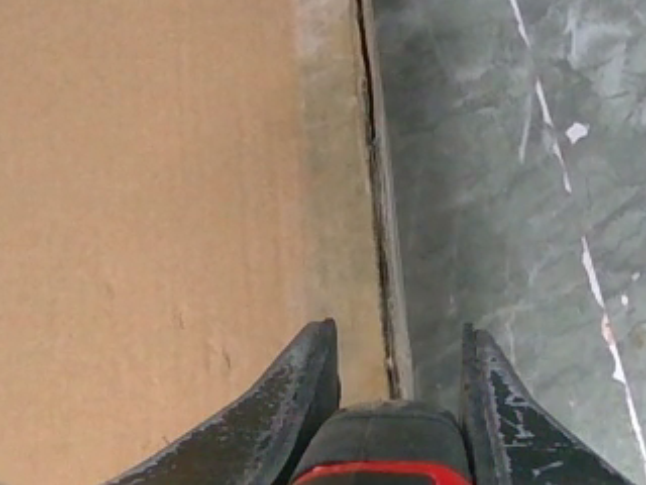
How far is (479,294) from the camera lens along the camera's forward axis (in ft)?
0.95

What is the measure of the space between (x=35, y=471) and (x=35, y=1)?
12.7 cm

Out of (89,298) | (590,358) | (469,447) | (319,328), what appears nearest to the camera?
(469,447)

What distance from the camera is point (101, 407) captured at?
23.9cm

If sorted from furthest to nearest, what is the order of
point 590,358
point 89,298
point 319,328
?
point 590,358 > point 89,298 > point 319,328

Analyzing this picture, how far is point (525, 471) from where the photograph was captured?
0.08 m

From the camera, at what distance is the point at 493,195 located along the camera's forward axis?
0.29 metres

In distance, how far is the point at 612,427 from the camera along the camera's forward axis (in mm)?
278

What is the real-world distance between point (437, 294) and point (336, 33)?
9.4 centimetres

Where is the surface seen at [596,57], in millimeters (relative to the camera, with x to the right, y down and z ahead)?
(98, -66, 302)

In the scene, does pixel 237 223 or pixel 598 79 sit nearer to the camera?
pixel 237 223

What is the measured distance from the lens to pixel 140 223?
0.24m

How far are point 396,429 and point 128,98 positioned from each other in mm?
174

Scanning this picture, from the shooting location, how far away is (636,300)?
285 mm

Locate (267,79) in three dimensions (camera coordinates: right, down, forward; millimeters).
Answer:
(-14, -45, 245)

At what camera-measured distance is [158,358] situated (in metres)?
0.24

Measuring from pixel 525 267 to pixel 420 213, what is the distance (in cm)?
4.0

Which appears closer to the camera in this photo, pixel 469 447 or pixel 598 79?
pixel 469 447

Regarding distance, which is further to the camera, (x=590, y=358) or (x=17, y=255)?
(x=590, y=358)

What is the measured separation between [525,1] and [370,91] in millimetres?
89

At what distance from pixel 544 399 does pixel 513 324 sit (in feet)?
0.09

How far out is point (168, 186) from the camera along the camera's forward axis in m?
0.25

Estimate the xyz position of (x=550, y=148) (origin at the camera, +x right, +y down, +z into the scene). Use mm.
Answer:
(80, -33, 297)
